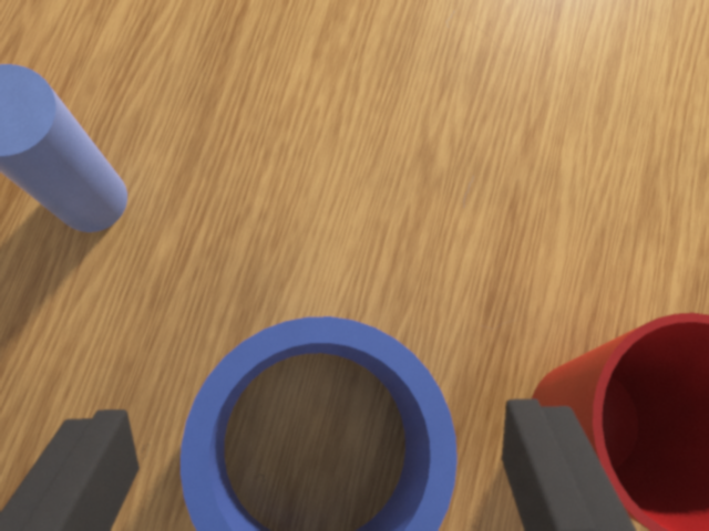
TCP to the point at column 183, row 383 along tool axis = 116 mm
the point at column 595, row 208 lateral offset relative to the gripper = right by 122 mm
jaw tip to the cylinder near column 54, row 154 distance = 135 mm
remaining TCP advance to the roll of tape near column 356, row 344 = 90 mm
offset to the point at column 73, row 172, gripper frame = left by 90 mm, up by 27 mm and forward by 108 mm
